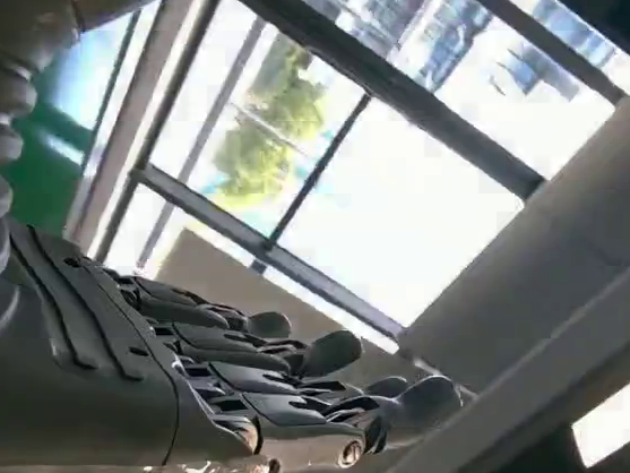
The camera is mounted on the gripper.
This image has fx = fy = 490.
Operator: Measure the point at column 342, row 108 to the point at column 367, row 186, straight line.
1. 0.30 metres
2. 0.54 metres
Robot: 2. 0.54 metres
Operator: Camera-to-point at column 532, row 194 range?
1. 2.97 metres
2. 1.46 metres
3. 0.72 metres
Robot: 1. 2.97 metres
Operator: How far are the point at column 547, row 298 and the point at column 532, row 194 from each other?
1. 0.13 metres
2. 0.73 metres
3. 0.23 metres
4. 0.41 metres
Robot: 2. 0.73 metres
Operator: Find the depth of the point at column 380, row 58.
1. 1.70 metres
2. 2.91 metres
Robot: 2. 2.91 metres
